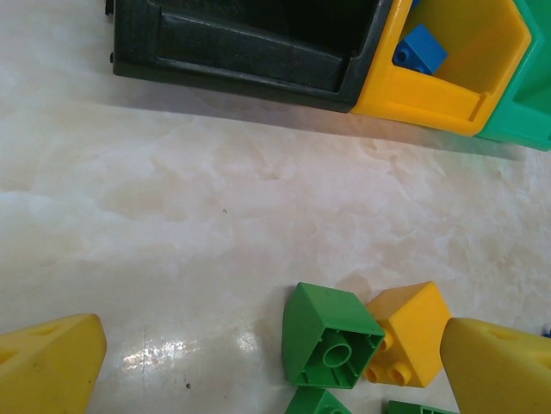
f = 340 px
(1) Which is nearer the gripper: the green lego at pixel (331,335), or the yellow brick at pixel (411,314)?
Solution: the green lego
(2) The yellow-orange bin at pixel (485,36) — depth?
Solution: 23.1 centimeters
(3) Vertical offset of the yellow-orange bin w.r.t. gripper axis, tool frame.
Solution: up 7.8 centimeters
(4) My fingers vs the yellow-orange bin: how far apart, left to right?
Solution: right 14.6 centimeters
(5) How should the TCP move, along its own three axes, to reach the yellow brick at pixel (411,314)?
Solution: right 6.2 centimeters, down 3.6 centimeters and forward 4.6 centimeters
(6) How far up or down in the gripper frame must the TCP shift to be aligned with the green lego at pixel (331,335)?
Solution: down 3.6 centimeters
